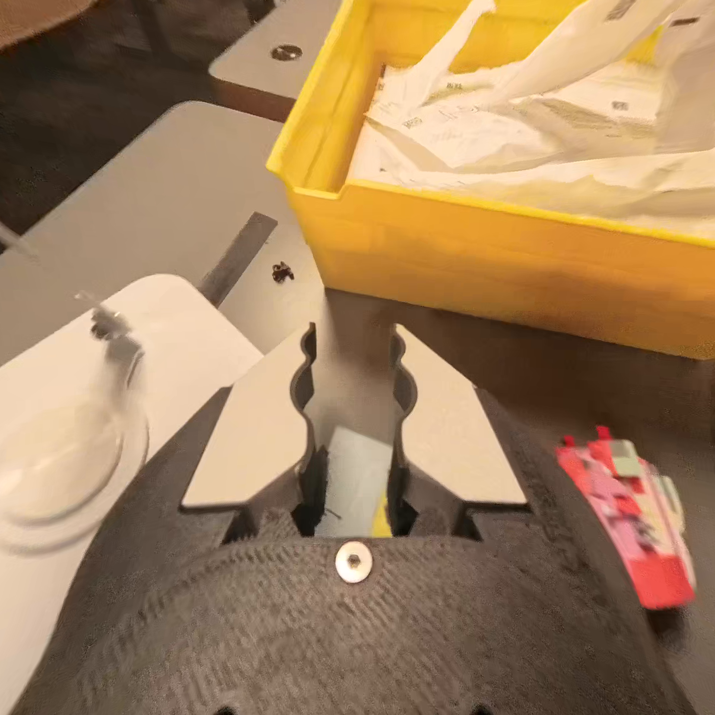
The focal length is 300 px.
Q1. Length of the straight line joining the point at (89, 40) and the point at (335, 540)?
(A) 2856 mm (B) 6207 mm (C) 13489 mm
A1. A

Q2. What is the distance between the camera and the point at (89, 40)?
(A) 2940 mm (B) 1681 mm
A2. B

Q3. Which is nearest the camera out of the point at (278, 435) and the point at (625, 445)?
(A) the point at (625, 445) (B) the point at (278, 435)
A3. B

Q4. If you stretched a string from the point at (625, 445) straight to the point at (704, 391), how long would it be?
(A) 374 mm (B) 105 mm (C) 55 mm (D) 198 mm
A4. B

Q5. Camera distance of the point at (335, 540)?
(A) 16 mm (B) 29 mm (C) 53 mm (D) 97 mm
A5. C

